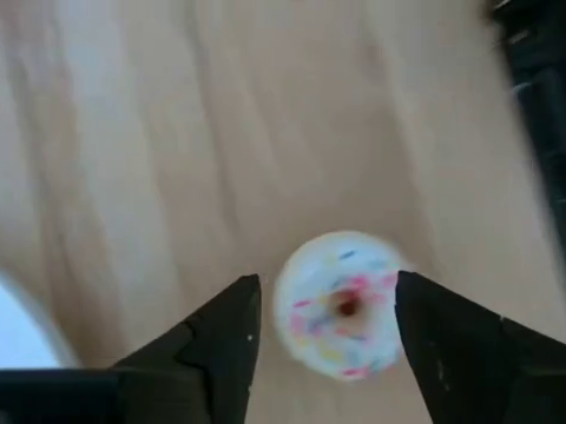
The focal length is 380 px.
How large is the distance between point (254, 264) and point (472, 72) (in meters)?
0.117

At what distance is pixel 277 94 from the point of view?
6.00 inches

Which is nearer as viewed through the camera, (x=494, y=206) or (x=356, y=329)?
(x=356, y=329)

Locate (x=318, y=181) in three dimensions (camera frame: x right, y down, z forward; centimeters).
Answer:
(1.4, -1.2, 14.9)

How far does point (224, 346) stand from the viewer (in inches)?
2.70

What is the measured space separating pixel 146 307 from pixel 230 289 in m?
0.067

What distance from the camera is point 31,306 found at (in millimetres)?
124

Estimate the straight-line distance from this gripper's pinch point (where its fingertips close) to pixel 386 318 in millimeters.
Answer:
32

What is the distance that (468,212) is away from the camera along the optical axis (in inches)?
5.81

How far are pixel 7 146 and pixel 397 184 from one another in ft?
0.506

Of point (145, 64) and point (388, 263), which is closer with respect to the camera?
point (388, 263)

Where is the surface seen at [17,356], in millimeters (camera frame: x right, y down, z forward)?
(-94, 51, 135)

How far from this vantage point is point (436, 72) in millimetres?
153

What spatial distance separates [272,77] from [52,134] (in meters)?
0.090

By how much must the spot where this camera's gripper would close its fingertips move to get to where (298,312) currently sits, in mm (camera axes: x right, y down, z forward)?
(-7, 14, 18)

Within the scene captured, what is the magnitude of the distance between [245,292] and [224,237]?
0.197ft

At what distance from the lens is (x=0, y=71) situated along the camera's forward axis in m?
0.154

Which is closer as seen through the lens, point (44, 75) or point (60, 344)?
point (60, 344)

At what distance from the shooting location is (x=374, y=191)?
0.487 ft

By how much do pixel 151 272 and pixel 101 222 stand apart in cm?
2.8

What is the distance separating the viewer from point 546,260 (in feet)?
0.477

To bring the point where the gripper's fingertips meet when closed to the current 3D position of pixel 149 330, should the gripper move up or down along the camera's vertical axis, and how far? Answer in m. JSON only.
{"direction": "down", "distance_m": 0.025}

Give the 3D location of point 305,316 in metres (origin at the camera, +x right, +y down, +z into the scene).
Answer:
(0.008, 0.035, 0.127)

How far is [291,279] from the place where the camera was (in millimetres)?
132

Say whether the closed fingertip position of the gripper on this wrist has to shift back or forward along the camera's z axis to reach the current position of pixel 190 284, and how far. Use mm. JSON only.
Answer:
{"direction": "forward", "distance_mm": 36}
